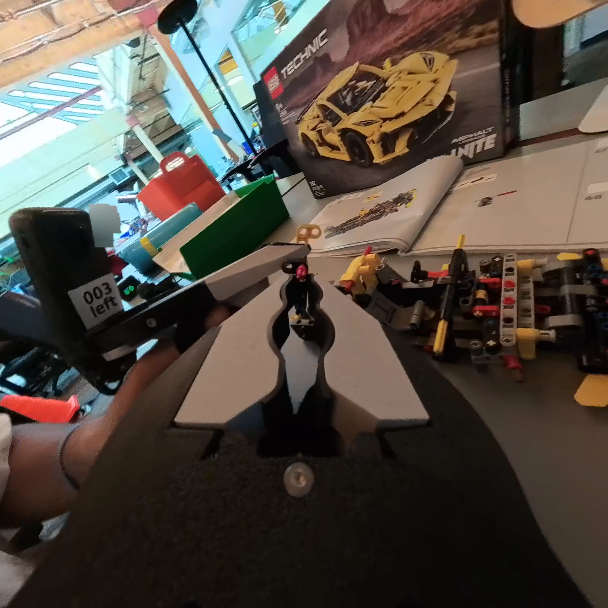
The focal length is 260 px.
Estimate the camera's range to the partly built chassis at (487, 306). 17.2 centimeters
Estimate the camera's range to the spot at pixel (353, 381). 7.4 centimeters
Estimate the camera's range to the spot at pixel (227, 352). 8.4 centimeters
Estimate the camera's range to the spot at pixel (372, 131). 43.0 centimeters
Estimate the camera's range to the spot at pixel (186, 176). 128.8 centimeters
